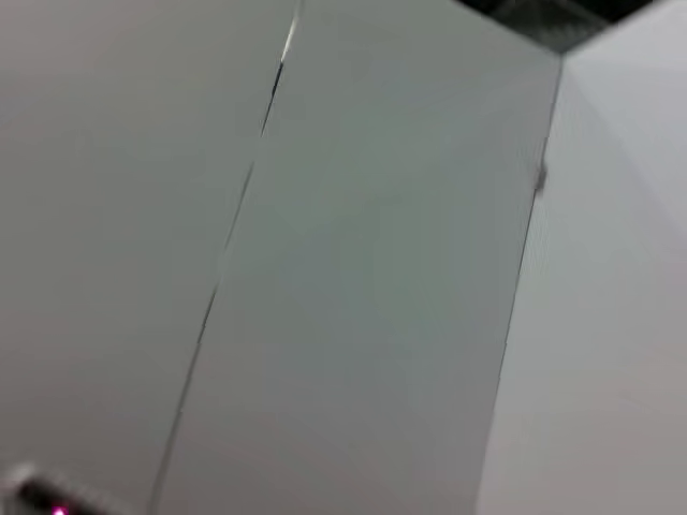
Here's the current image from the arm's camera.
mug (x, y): No mug in view.
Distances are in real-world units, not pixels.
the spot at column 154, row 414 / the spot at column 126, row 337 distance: 3.4 inches.
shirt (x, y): No shirt visible.
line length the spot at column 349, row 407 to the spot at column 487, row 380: 8.0 inches.
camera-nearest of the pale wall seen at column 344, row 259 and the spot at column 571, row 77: The pale wall seen at column 344, row 259.
